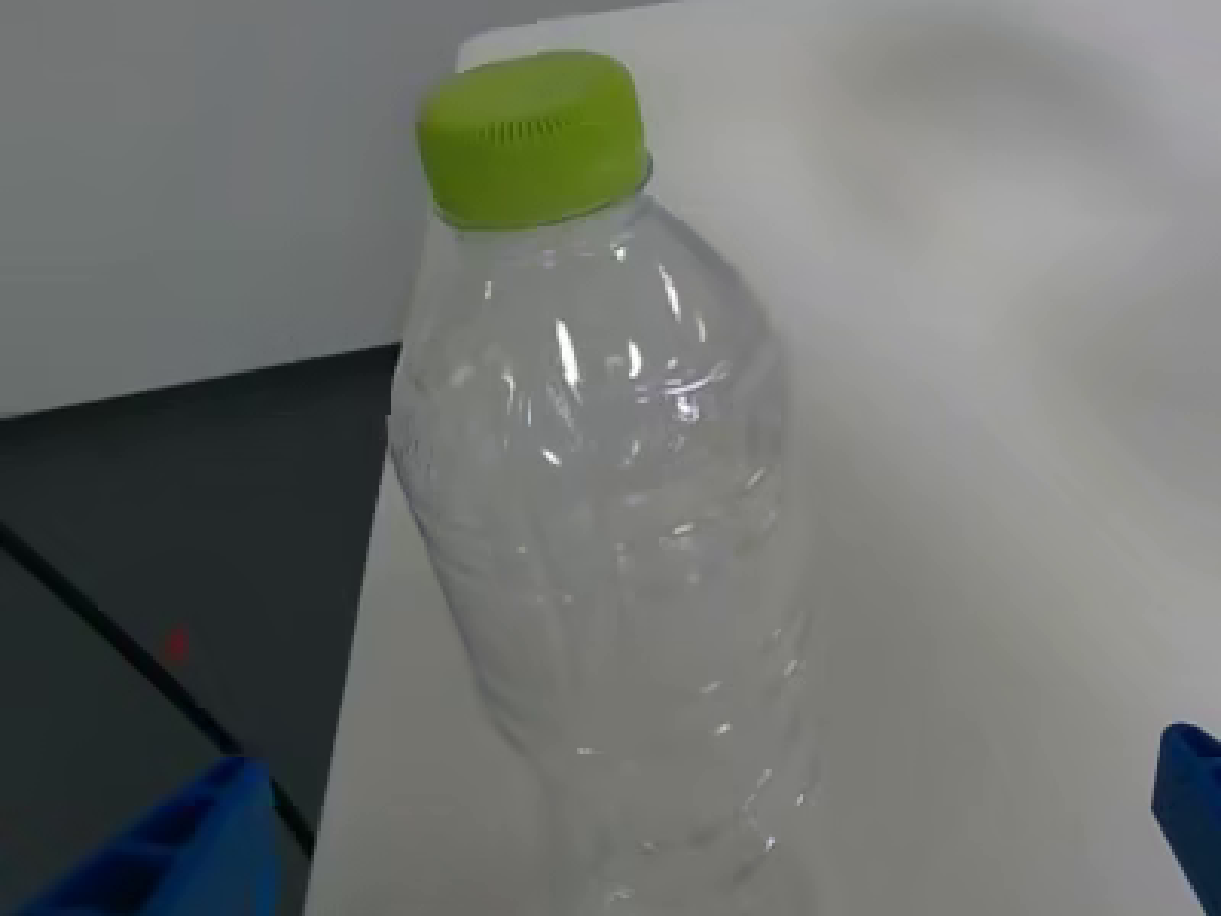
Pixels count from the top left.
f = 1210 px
(1) Jaw opening for the lime-green cap located at (563, 132)? Round it.
Solution: 3 centimetres
(2) Tell me how far it is between the lime-green cap located at (563, 132) and the bottle located at (593, 447).
A: 9 centimetres
B: 4 centimetres
C: 6 centimetres
Solution: B: 4 centimetres
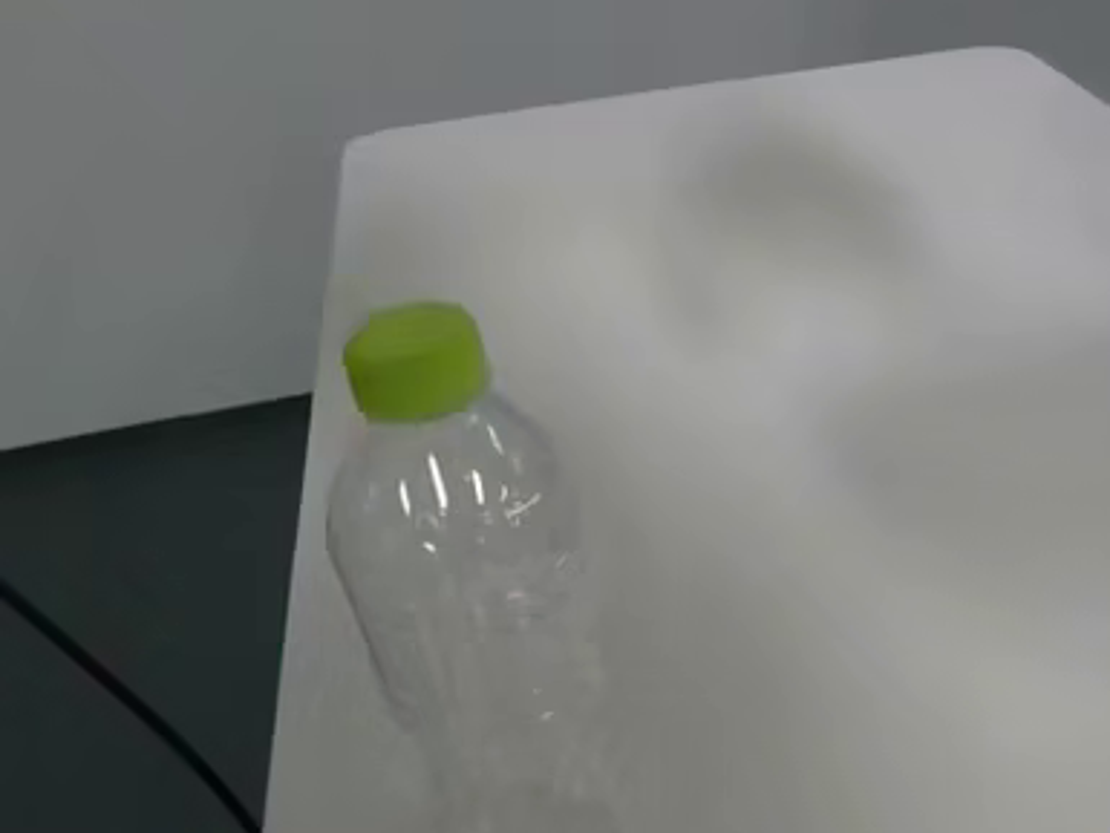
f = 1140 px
(3) Tell me how far it is between the bottle located at (459, 546) and the lime-green cap located at (416, 361).
A: 4 centimetres
B: 2 centimetres
C: 8 centimetres
Solution: A: 4 centimetres
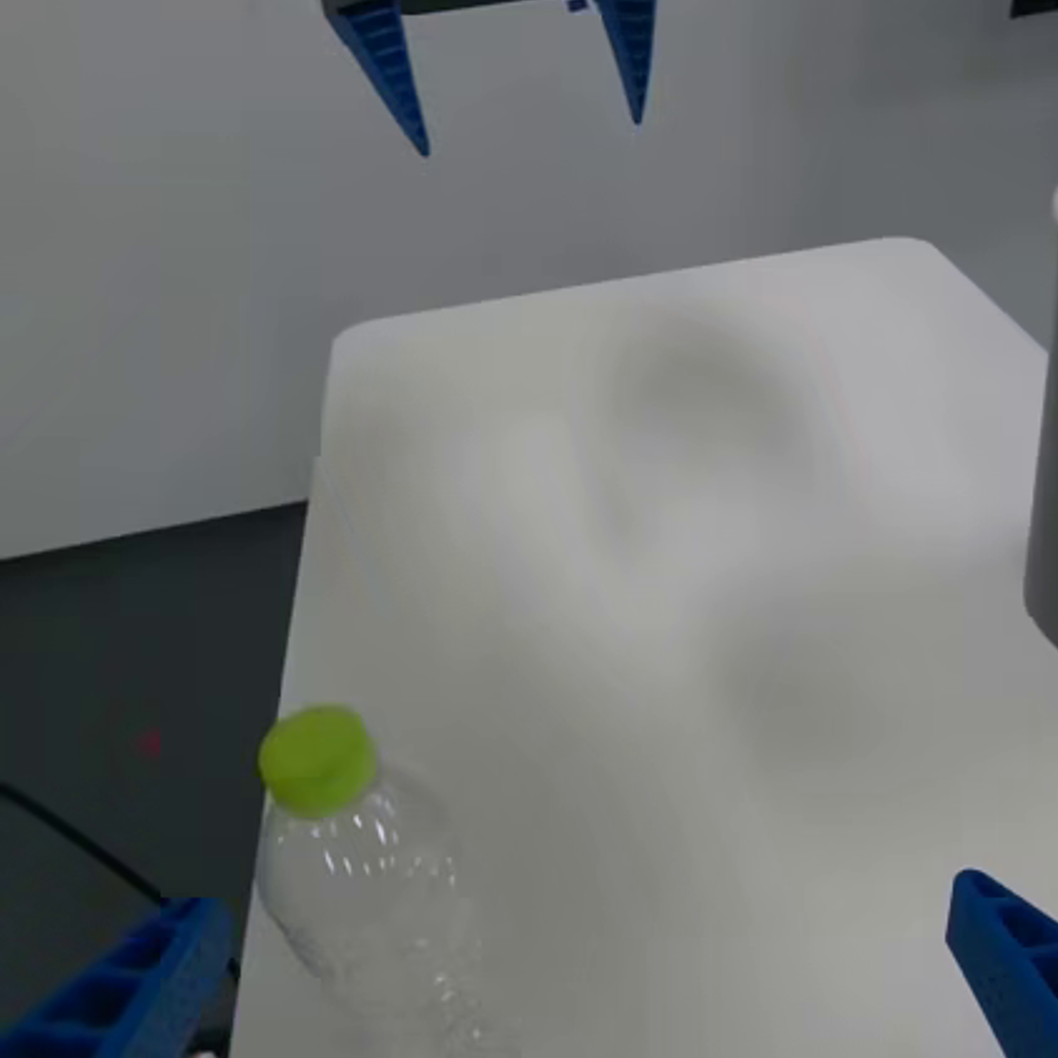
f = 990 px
(4) Tell me how far it is between the bottle located at (369, 881) and the lime-green cap located at (314, 758).
A: 9 centimetres
B: 19 centimetres
C: 4 centimetres
Solution: C: 4 centimetres
